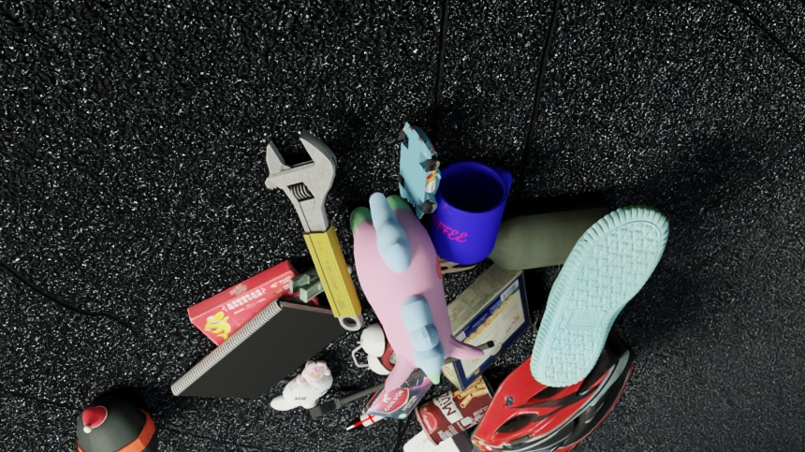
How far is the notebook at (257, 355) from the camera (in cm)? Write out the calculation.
Edges: (171, 390), (344, 330)
True size across the line of sight ≈ 23.0 cm
Size in pixels = √((344 − 171)² + (390 − 330)²) = 183 px
Focal length ≈ 860 px
Distance from the camera = focal length × true size ÷ size in pixels = 860 × 23.0 ÷ 183 = 108.1 cm
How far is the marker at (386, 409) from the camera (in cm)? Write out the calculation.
Edges: (346, 430), (422, 395)
True size across the line of sight ≈ 13.1 cm
Size in pixels = √((422 − 346)² + (430 − 395)²) = 84 px
Distance from the camera = focal length × true size ÷ size in pixels = 860 × 13.1 ÷ 84 = 134.1 cm
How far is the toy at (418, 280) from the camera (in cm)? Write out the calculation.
Edges: (392, 195), (438, 383)
True size across the line of sight ≈ 21.6 cm
Size in pixels = √((438 − 392)² + (383 − 195)²) = 194 px
Distance from the camera = focal length × true size ÷ size in pixels = 860 × 21.6 ÷ 194 = 95.8 cm
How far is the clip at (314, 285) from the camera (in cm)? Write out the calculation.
Edges: (297, 298), (348, 264)
True size across the line of sight ≈ 7.1 cm
Size in pixels = √((348 − 297)² + (298 − 264)²) = 61 px
Distance from the camera = focal length × true size ÷ size in pixels = 860 × 7.1 ÷ 61 = 100.1 cm
